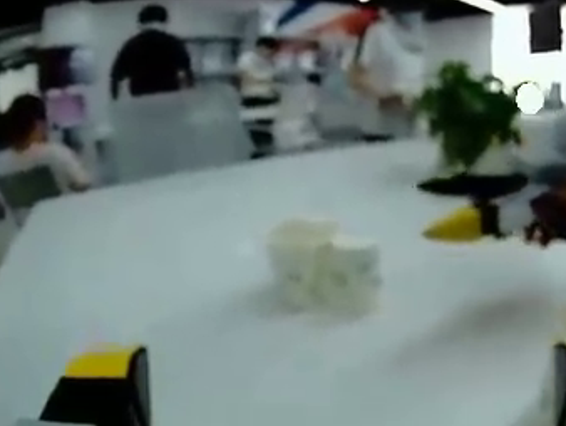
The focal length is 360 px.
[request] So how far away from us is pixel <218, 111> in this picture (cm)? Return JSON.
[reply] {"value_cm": 114.3}
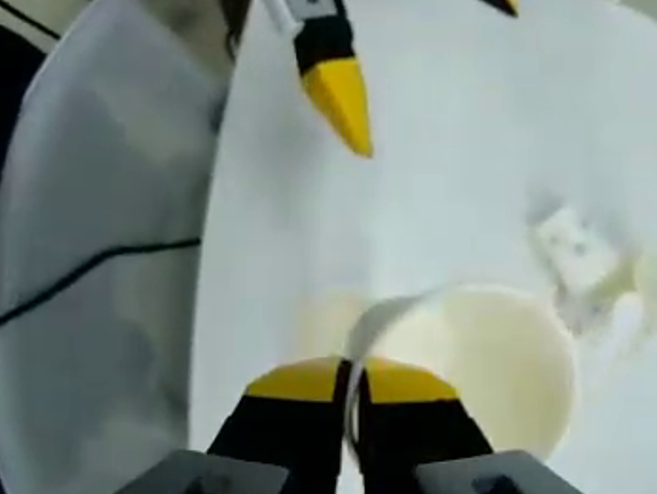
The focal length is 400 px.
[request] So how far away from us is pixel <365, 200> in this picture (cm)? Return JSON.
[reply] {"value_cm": 36.8}
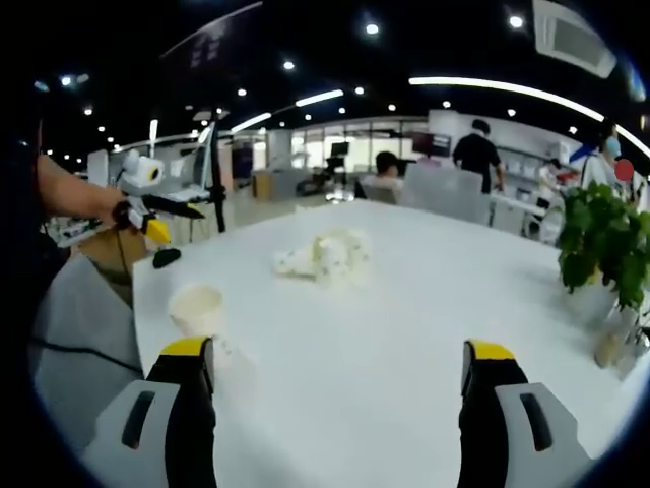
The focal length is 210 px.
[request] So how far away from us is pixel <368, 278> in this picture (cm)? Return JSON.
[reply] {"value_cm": 44.0}
